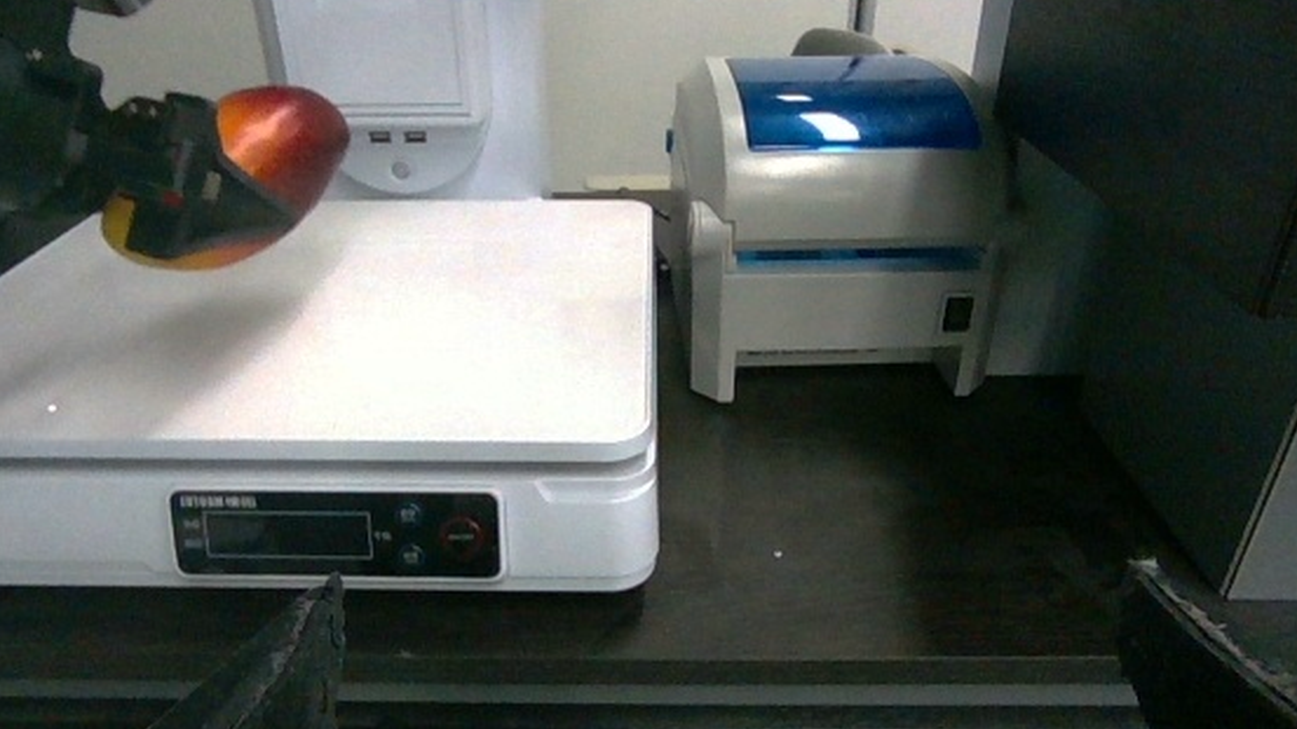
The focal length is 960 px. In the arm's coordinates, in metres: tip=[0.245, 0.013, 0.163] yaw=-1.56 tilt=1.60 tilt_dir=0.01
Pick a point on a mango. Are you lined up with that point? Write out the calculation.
Mango: pixel (287, 139)
Going straight down, the gripper lands: below the image
Error right in the image ≈ -0.159 m
Error up in the image ≈ 0.315 m
Image right, in the arm's axes = (cos(yaw), sin(yaw)) = (cos(-1.56), sin(-1.56)) = (0.011, -1.000)
Image up, in the arm's axes = (-sin(yaw), cos(yaw)) = (1.000, 0.011)
Move = error right × image right + error up × image up = -0.159 × (0.011, -1.000) + 0.315 × (1.000, 0.011) = (0.313, 0.162) m
New position = tip + move = (0.245, 0.013) + (0.313, 0.162) = (0.558, 0.175) m
Length of the move = √(0.313² + 0.162²) = 0.352 m
Lined up (within 0.02 m)? 0.352 ≥ 0.02, so no
